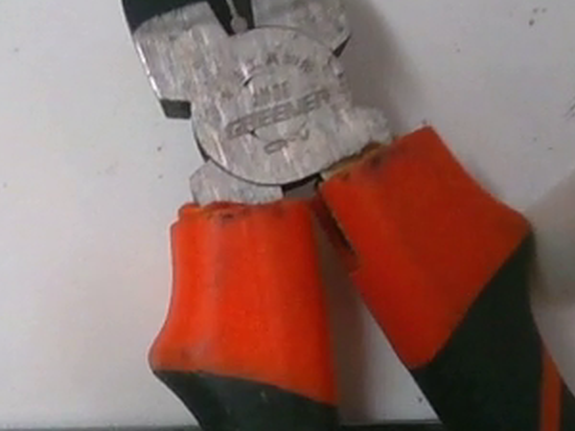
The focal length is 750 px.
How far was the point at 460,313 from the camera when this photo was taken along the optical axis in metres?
0.081

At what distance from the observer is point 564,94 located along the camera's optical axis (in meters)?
0.109

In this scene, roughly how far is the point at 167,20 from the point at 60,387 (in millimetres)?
47

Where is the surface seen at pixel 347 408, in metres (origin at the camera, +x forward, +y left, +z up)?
(0.095, -0.008, -0.025)

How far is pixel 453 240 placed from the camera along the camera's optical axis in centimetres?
8.3

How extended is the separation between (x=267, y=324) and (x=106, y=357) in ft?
0.088

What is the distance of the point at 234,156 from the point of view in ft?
0.267

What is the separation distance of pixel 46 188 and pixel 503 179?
6.2 cm

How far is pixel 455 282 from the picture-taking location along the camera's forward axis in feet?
0.269

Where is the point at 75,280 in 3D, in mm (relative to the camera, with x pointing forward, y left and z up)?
(96, 28, -9)

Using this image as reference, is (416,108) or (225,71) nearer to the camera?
(225,71)

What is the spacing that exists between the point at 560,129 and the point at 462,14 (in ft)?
0.071

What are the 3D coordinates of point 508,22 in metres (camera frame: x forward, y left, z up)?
(0.111, -0.032, 0.028)

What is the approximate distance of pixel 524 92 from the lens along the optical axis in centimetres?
10.9

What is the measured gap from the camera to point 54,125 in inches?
3.97

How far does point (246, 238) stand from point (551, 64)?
58mm

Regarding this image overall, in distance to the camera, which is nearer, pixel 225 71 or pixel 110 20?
pixel 225 71

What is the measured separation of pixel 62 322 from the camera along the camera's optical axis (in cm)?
9.4

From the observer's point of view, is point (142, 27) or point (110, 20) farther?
point (110, 20)

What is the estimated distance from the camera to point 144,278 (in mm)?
96
